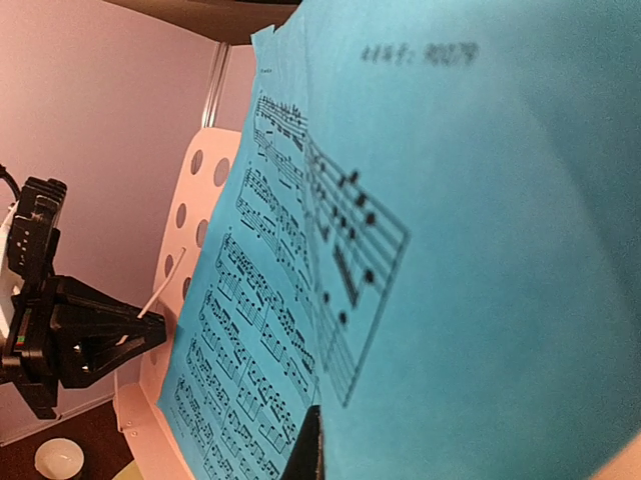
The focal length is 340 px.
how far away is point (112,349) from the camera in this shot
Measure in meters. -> 0.195 m
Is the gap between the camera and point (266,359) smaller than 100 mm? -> no
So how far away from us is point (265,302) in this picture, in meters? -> 0.155 m
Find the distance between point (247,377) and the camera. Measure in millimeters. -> 162 mm
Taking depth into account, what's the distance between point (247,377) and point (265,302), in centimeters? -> 4.4 cm
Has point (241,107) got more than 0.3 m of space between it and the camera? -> yes
